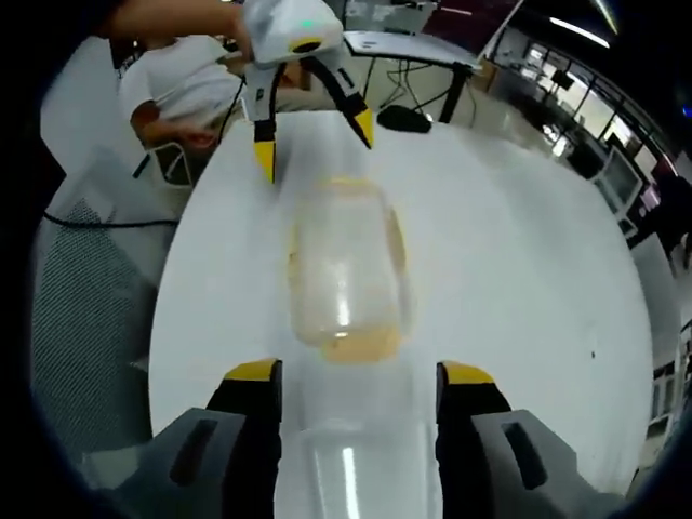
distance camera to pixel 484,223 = 11 inches
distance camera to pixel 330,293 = 8 inches
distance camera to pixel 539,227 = 11 inches
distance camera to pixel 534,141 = 86 inches
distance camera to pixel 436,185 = 11 inches
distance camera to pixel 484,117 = 85 inches
